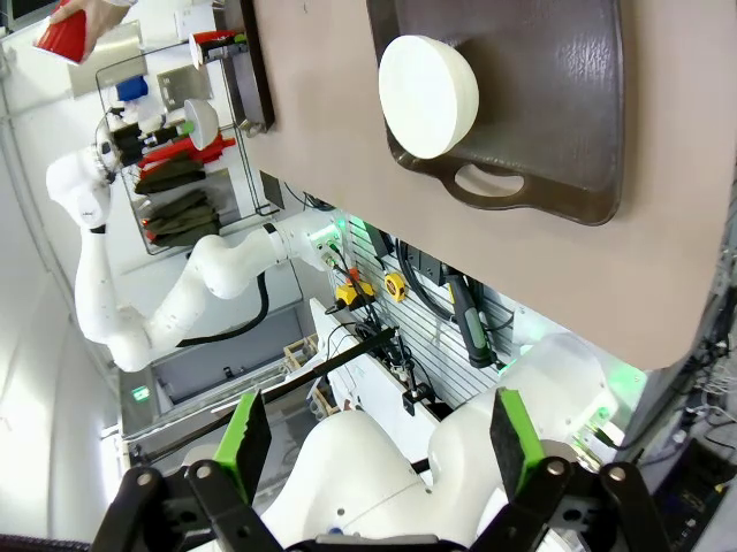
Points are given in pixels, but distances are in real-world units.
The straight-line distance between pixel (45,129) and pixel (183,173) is 1.5 m.
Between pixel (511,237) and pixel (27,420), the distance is 3.3 m.
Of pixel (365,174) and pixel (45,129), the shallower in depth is pixel (365,174).
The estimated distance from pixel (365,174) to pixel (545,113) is 0.3 m.
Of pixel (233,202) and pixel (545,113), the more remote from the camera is pixel (233,202).
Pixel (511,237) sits 0.4 m from the camera.
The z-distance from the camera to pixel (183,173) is 3.7 m.
